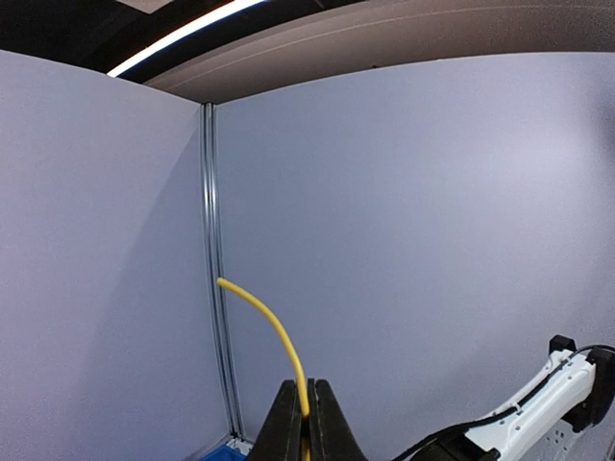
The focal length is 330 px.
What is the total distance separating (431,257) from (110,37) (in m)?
3.355

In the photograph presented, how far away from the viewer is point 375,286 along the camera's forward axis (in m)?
0.652

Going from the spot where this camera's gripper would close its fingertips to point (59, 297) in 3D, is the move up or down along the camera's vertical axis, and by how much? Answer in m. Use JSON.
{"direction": "down", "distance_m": 0.074}

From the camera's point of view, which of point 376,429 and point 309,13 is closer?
point 376,429

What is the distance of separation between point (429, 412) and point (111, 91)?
953 mm

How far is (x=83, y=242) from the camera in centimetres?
50.9

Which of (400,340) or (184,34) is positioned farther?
(184,34)

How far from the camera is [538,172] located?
49.7 cm

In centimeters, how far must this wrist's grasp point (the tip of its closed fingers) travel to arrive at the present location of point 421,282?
56.8

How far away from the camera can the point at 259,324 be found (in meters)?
0.790

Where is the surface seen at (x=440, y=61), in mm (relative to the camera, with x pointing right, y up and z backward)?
(276, 333, -568)

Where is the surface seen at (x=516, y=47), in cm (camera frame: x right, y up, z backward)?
(145.3, 122.5, -169.1)

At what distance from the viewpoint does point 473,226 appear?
1.842 feet

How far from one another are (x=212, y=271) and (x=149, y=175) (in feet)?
0.989

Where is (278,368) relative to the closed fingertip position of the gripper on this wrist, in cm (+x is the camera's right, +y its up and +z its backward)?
(-6.7, -30.7, -67.9)

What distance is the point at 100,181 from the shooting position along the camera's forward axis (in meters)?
0.545

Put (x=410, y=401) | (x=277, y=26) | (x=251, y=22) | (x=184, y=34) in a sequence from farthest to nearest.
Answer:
1. (x=251, y=22)
2. (x=277, y=26)
3. (x=184, y=34)
4. (x=410, y=401)

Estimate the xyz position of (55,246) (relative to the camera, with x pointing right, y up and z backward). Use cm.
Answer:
(-43.4, -3.5, -45.6)

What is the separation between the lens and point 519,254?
52.1 centimetres

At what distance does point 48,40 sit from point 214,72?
1.837m

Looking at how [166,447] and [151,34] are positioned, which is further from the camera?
[151,34]

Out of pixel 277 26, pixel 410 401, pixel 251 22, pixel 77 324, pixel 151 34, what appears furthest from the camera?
pixel 151 34

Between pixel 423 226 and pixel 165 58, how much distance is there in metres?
3.115

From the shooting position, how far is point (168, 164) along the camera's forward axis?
0.708 metres

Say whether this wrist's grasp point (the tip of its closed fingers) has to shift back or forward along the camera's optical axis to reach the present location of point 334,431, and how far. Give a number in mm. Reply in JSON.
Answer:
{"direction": "back", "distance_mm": 30}

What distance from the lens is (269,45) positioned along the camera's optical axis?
226.4cm

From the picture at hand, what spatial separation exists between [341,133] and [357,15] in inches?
68.30
